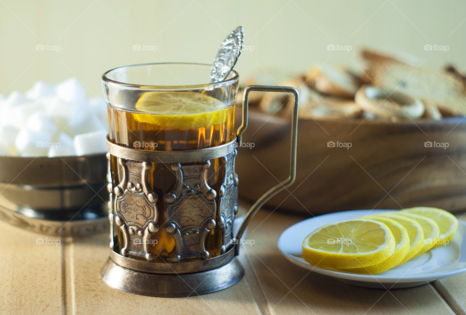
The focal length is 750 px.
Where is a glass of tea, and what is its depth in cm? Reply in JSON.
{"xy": [176, 178], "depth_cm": 39.1}
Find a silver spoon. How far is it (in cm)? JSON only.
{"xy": [227, 55], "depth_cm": 39.9}
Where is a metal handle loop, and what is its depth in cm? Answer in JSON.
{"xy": [292, 150], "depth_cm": 41.8}
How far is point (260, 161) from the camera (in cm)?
52.4
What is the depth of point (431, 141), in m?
0.50
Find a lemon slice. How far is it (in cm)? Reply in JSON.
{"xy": [180, 110], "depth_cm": 38.1}
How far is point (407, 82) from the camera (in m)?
0.59
